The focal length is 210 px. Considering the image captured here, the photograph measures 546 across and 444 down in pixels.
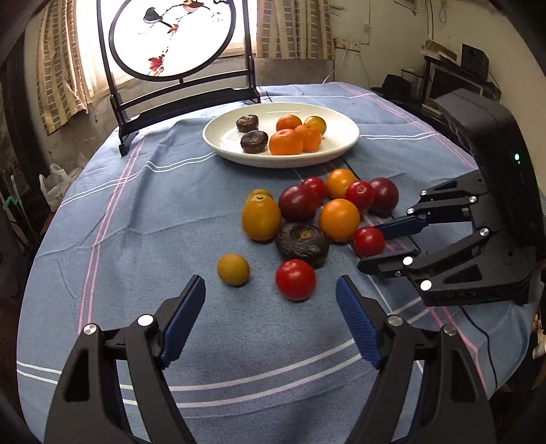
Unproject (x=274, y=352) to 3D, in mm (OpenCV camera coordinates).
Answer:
(3, 89, 127)

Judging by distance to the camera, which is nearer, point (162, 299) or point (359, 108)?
point (162, 299)

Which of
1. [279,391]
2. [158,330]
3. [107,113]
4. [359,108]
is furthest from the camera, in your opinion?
[107,113]

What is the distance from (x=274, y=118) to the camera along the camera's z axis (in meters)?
0.388

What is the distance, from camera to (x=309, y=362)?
12.0cm

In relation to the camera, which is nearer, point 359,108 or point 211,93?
point 211,93

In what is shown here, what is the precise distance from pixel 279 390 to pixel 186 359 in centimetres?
7.0

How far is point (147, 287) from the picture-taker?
0.162 meters

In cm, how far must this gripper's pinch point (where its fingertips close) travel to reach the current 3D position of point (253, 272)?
4.6

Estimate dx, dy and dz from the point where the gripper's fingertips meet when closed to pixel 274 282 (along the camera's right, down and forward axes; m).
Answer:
(0.004, 0.012, 0.035)

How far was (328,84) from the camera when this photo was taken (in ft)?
2.211

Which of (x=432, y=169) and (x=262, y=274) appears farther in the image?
(x=432, y=169)

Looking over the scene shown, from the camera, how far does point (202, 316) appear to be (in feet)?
0.481

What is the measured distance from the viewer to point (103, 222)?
0.735 ft

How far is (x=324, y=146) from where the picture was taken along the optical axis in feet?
0.999

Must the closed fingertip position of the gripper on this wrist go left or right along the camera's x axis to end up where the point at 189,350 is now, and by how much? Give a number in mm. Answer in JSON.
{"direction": "left", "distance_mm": 59}

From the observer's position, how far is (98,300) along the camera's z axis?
14.9cm

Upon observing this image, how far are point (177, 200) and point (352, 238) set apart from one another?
202 mm

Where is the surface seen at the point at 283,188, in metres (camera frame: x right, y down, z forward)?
(0.015, -0.043, 0.248)

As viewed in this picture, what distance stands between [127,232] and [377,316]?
0.245 metres

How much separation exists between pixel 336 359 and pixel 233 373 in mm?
72

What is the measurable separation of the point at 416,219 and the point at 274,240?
12.6cm

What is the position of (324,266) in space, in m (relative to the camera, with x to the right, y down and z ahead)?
(0.046, 0.035, 0.172)

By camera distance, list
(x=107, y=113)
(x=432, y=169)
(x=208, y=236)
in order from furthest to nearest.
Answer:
1. (x=107, y=113)
2. (x=432, y=169)
3. (x=208, y=236)

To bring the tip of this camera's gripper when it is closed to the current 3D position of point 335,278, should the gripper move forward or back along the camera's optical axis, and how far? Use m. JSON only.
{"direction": "forward", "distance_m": 0.033}

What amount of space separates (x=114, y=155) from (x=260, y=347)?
500 millimetres

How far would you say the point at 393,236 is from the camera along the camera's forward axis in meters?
0.170
